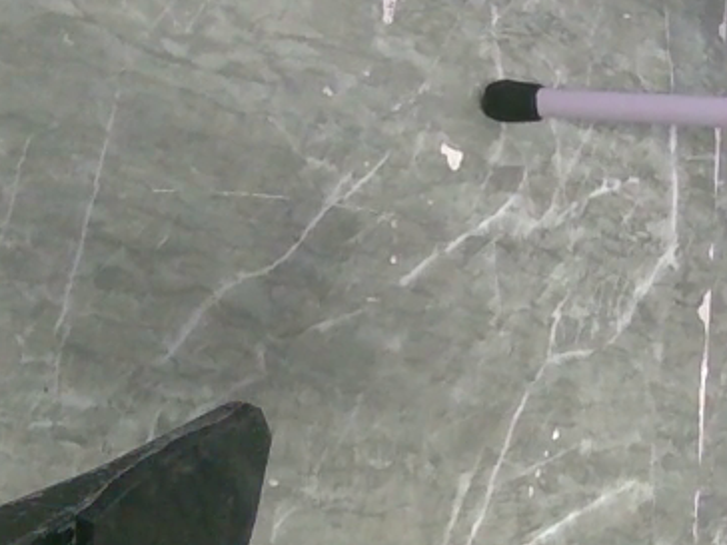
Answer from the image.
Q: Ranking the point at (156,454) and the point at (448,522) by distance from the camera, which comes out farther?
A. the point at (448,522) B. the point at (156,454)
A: A.
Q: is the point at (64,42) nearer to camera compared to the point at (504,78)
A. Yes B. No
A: A.
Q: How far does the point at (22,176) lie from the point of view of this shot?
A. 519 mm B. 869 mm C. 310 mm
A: C.
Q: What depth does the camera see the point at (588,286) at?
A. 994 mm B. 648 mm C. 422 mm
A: C.
